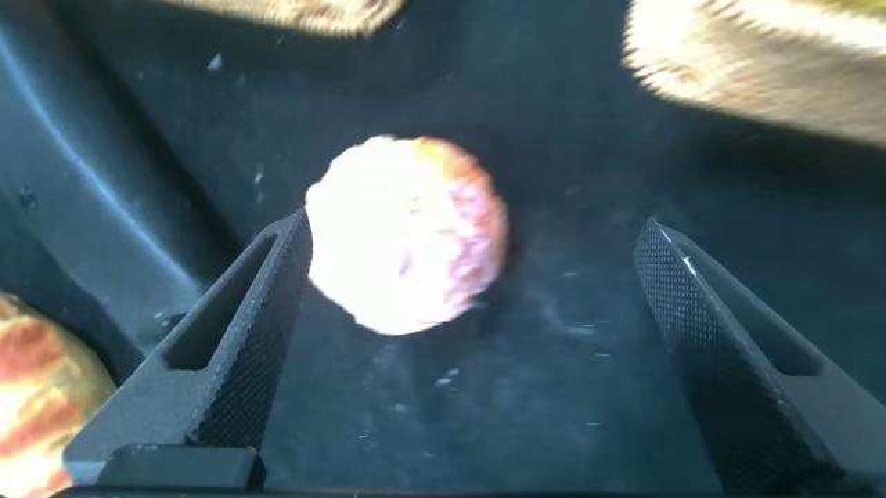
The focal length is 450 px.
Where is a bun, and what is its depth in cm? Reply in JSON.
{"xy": [406, 234], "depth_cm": 14.3}
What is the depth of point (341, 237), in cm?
14.7
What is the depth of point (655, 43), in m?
0.159
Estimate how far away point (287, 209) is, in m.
0.205
